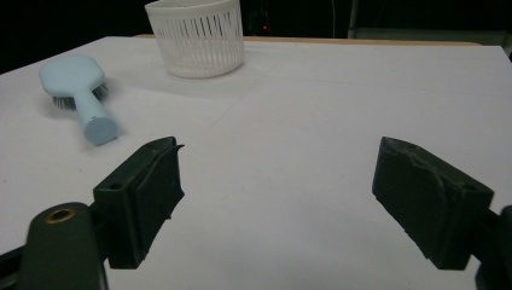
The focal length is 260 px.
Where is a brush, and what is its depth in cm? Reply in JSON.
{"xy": [71, 75], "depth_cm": 32.8}
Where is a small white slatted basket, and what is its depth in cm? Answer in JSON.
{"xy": [196, 25], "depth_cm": 32.5}
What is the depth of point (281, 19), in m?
1.644
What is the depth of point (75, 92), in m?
0.304
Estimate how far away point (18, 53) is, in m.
0.985
